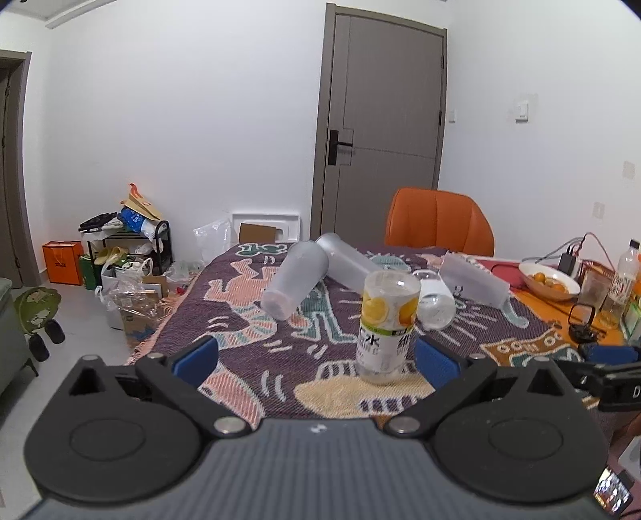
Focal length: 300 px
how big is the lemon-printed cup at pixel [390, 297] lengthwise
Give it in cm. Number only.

11.4

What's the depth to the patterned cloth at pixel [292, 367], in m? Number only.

0.344

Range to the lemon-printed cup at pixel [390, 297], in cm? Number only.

27.6

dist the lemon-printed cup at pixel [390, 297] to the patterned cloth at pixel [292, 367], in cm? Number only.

15.2

